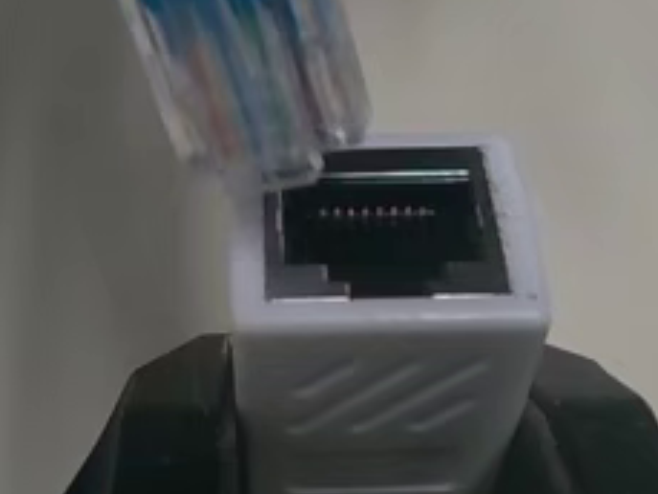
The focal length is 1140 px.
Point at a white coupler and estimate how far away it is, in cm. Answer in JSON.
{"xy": [383, 323], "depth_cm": 7.3}
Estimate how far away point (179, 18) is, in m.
0.07
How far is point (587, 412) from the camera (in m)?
0.08
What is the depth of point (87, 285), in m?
0.12
